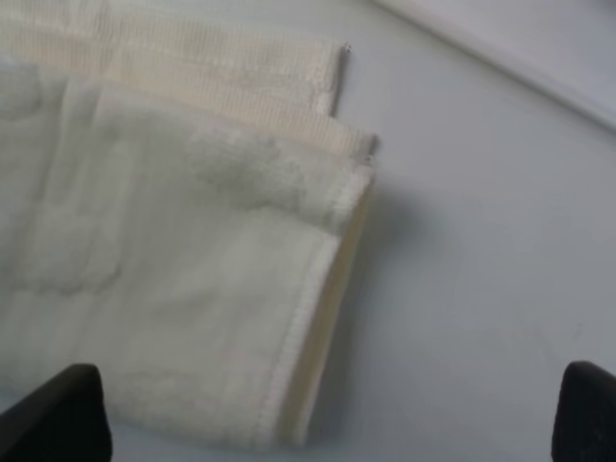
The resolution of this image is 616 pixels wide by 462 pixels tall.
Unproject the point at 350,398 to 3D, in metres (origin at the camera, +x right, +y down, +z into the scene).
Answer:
(0.015, 0.061, 0.216)

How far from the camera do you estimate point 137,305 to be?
209mm

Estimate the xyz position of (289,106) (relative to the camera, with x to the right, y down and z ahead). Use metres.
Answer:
(-0.007, -0.045, 0.207)

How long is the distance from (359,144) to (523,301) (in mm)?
82

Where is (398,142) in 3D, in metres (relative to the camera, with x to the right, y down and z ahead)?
(0.032, -0.032, 0.210)

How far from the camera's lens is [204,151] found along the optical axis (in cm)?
18.8

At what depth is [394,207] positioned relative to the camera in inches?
8.34

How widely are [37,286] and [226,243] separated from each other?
2.77 inches

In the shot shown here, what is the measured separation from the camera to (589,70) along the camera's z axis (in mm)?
209

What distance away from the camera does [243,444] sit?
0.687ft

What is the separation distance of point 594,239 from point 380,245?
76 mm

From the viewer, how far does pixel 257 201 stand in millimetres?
193

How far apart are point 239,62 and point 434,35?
0.069m

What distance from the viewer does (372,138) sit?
0.686ft

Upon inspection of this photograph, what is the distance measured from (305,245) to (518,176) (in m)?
0.081

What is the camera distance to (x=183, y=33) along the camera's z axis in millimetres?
208

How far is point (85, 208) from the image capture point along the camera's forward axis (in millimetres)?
203

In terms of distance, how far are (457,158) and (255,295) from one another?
0.285ft
